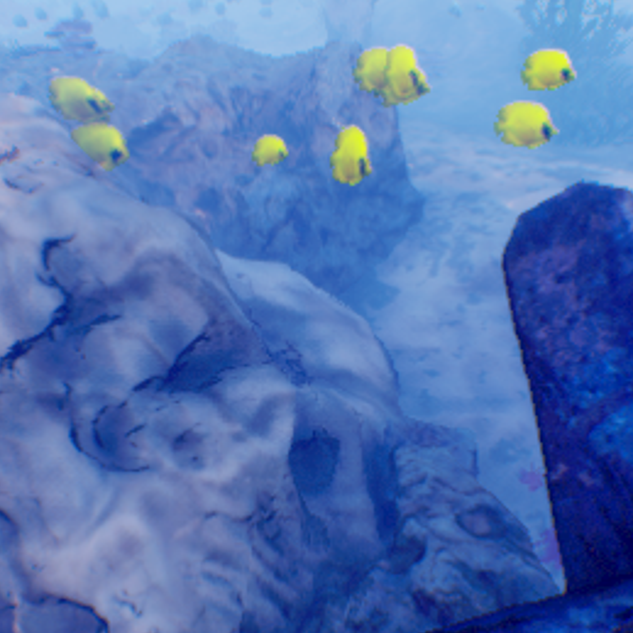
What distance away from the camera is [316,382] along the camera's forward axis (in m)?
9.12

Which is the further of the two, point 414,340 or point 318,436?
point 414,340

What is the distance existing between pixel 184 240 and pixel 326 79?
675cm

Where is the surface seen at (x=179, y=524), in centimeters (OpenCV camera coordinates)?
(-116, 176, 647)

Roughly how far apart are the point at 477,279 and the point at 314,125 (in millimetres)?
3751

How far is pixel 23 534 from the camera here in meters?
6.55

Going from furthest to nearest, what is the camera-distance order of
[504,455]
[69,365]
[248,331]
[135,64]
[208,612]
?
1. [135,64]
2. [504,455]
3. [248,331]
4. [69,365]
5. [208,612]

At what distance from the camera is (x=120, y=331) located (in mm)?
7151

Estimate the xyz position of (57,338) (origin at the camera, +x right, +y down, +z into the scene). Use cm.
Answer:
(-236, 22, 706)

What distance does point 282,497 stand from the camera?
710cm

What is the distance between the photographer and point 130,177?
9.89 meters

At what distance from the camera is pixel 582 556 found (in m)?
4.50

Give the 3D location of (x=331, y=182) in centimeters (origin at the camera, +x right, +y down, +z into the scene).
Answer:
(22, -216, 1295)

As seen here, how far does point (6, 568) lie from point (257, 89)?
31.8 ft

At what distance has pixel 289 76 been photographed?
14132mm

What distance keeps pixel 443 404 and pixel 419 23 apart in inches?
734

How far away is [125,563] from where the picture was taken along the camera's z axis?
6.25 metres

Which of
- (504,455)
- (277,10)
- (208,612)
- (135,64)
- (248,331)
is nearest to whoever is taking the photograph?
(208,612)

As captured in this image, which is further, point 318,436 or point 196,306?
point 318,436

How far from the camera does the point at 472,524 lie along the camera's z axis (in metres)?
6.61

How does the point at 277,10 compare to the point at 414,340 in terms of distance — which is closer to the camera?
the point at 414,340

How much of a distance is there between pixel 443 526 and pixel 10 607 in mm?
3733

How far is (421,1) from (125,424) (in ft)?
79.5
